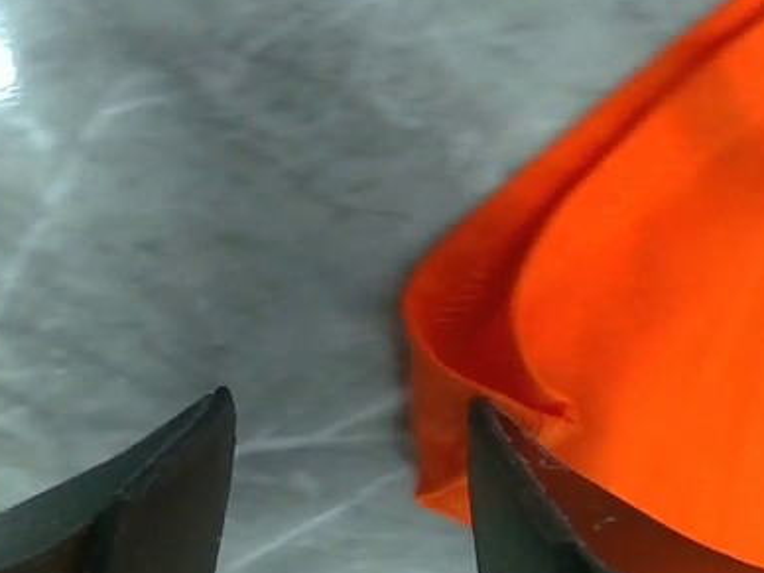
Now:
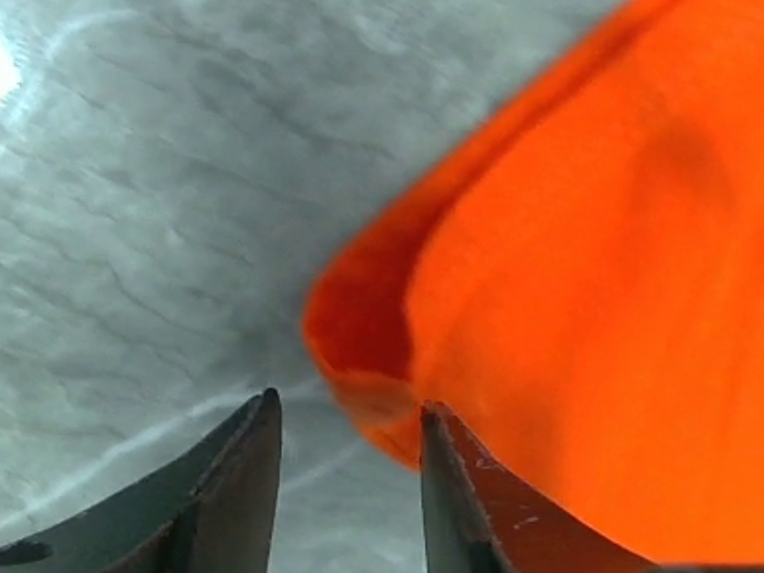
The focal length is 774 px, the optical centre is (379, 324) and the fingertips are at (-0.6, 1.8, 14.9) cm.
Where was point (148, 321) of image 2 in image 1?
[178, 377]
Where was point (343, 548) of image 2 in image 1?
out of view
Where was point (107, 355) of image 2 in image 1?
[139, 408]
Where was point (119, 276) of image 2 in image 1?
[151, 337]
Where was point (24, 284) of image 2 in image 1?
[63, 346]
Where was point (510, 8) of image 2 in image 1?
[527, 83]
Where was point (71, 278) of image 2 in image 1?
[107, 340]
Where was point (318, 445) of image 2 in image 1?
[338, 486]
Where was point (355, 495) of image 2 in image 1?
[373, 531]
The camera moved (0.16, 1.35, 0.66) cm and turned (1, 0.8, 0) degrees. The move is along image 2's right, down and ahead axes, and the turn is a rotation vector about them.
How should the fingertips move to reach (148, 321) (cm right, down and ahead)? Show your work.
Match in image 1: (178, 377)
Lens distortion: small
With the camera's turn undone = (178, 377) rotated by (-1, -0.8, 0) degrees = (166, 391)
Parallax in y = 391 − 321 = 70 px
Pixels from centre = 391 − 324 = 67 px
Depth = (focal length × move down − pixels from centre × move ahead) ÷ parallax = (774 × 1.35 − 67 × 0.66) ÷ 70 = (1044.9 − 44.22) ÷ 70 = 1000.68 ÷ 70 = 14.3 cm
Right of the camera = (x − centre x) × depth ÷ focal length = (148 − 379) × 14.3 ÷ 774 = -4.3 cm
Down from the camera = (y − centre y) × depth ÷ focal length = (321 − 324) × 14.3 ÷ 774 = -0.1 cm
Offset = (right, down, depth) − fingertips = (-4.3, -0.1, 14.3) − (-0.6, 1.8, 14.9) = (-3.7, -1.9, -0.6) cm
Between the fingers? maybe
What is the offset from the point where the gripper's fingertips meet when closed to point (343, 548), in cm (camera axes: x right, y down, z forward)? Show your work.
Match in image 1: out of view, so can't triangulate
Depth ≈ 18.6 cm
Right of the camera = (x − centre x) × depth ÷ focal length = (343 − 379) × 18.6 ÷ 774 = -0.9 cm
Down from the camera = (y − centre y) × depth ÷ focal length = (548 − 324) × 18.6 ÷ 774 = 5.4 cm
Offset = (right, down, depth) − fingertips = (-0.9, 5.4, 18.6) − (-0.6, 1.8, 14.9) = (-0.3, 3.6, 3.7) cm
Between the fingers? no
